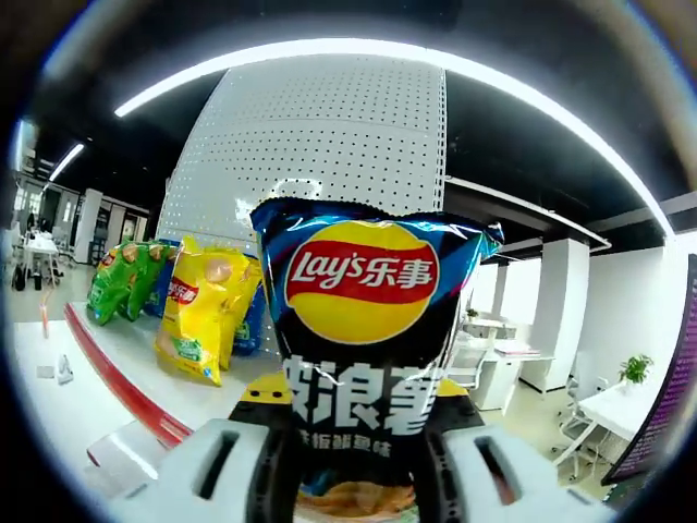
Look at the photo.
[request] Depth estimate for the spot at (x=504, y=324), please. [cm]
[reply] around 421.9 centimeters
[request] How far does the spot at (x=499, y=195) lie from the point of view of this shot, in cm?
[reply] around 229.6 centimeters
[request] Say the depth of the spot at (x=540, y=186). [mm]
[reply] around 2291 millimeters
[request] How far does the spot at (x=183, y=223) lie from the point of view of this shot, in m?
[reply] around 0.444 meters
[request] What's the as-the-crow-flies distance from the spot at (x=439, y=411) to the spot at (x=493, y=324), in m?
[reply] around 5.554 meters
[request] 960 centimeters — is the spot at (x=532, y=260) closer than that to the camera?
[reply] yes
